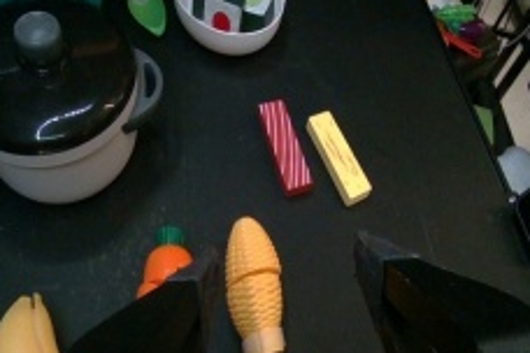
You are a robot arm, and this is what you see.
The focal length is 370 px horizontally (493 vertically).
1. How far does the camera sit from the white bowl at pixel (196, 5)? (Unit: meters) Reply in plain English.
In camera coordinates, the white bowl at pixel (196, 5) has a depth of 0.360 meters.
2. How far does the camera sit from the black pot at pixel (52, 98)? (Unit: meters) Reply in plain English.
In camera coordinates, the black pot at pixel (52, 98) has a depth of 0.224 meters.
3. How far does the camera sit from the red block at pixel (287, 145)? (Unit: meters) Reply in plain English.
In camera coordinates, the red block at pixel (287, 145) has a depth of 0.323 meters.
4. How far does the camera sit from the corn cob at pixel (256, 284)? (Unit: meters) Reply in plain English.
In camera coordinates, the corn cob at pixel (256, 284) has a depth of 0.236 meters.
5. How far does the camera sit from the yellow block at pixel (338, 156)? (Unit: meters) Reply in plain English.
In camera coordinates, the yellow block at pixel (338, 156) has a depth of 0.332 meters.
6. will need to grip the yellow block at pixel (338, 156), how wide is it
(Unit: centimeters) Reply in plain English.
The estimated width of the yellow block at pixel (338, 156) is 2.9 centimeters.
